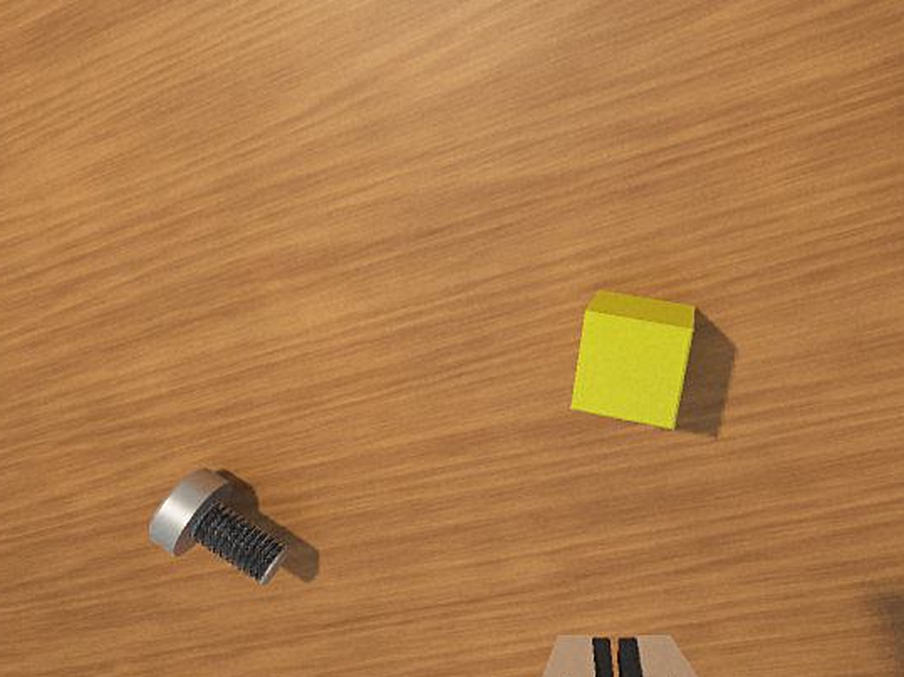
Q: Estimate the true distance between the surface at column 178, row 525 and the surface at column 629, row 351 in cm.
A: Approximately 16.6 centimeters.
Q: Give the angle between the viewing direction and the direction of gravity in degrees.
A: Approximately 24°.
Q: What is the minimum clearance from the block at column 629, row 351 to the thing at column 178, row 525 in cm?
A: Approximately 12.4 centimeters.
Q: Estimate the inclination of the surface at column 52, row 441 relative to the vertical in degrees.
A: Approximately 90°.
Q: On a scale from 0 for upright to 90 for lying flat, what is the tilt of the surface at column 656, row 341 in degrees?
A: Approximately 90°.
